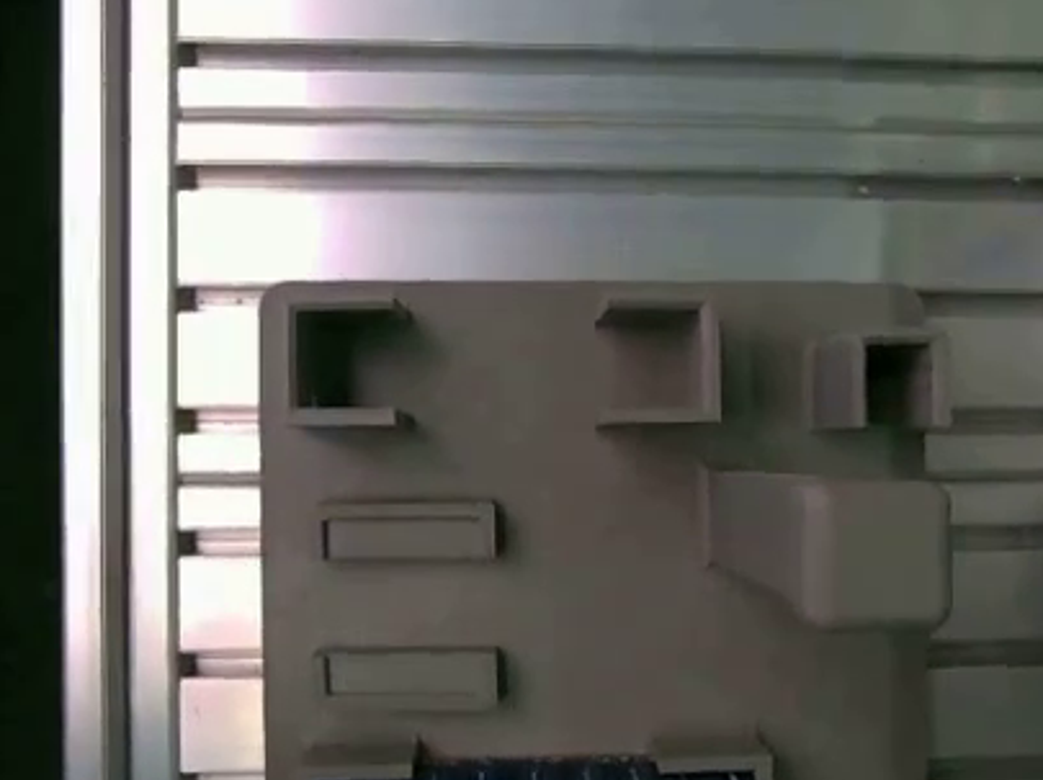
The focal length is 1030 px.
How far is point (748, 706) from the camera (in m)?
0.335
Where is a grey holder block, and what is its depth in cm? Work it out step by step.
Position in the image: (853, 552)
Opposite edges: (824, 626), (830, 482)
Size in the image = sqrt((830 - 824)**2 + (626 - 482)**2) = 144 px
Physical size ~ 2.8 cm
Distance from the camera = focal length * physical size / size in the image = 1030 * 2.8 / 144 = 20.0 cm
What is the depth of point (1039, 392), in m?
0.346
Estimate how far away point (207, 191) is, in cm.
33.1
